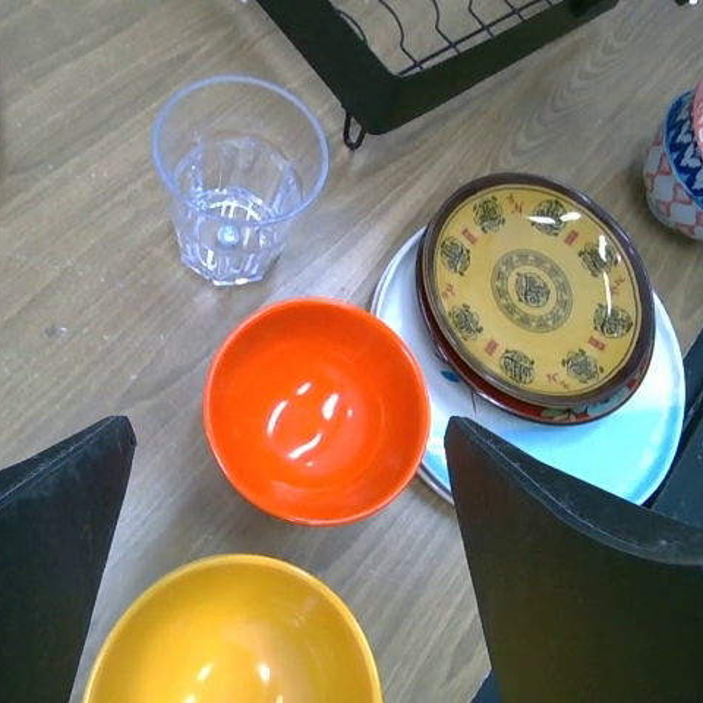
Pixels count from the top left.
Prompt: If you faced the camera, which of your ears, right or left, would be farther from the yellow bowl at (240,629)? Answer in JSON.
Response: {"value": "left"}

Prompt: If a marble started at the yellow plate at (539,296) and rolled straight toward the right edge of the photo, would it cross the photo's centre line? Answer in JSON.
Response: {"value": "no"}

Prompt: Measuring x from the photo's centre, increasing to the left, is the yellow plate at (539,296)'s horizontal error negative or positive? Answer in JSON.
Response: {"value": "negative"}

